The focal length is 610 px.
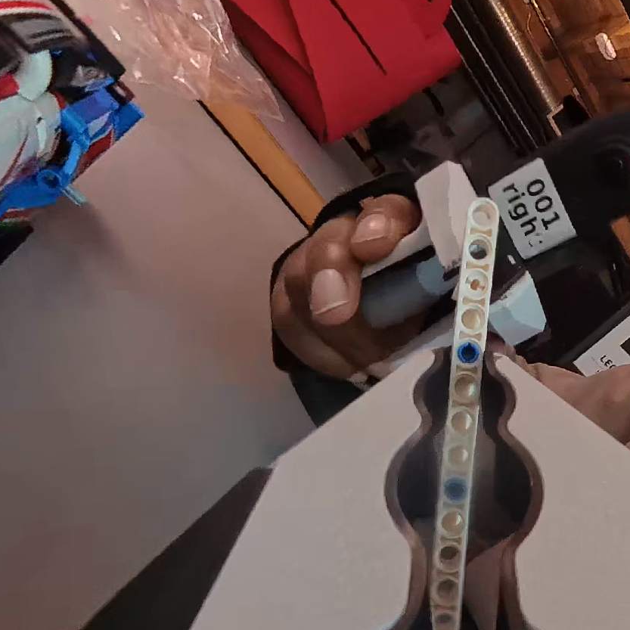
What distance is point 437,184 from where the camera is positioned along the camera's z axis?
0.638 ft

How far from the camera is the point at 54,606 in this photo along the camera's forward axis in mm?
154

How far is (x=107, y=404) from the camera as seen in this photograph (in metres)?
0.226

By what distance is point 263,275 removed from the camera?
462 millimetres

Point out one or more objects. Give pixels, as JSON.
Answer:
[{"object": "long white holed beam", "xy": [468, 395]}]

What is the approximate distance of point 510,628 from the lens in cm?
6.3

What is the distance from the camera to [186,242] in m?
0.388

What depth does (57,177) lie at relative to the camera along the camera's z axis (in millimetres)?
244

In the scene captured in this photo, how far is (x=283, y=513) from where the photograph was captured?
3.45 inches

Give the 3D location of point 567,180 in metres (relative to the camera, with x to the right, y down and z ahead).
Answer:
(0.119, -0.062, 0.277)
